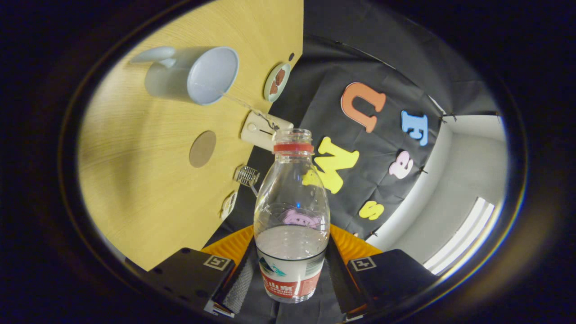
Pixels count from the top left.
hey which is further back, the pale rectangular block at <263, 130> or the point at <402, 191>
point at <402, 191>

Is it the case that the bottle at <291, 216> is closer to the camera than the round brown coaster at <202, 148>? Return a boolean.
True

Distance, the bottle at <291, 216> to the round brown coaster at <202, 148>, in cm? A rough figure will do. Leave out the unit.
32

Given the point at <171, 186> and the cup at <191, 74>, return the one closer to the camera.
cup at <191, 74>

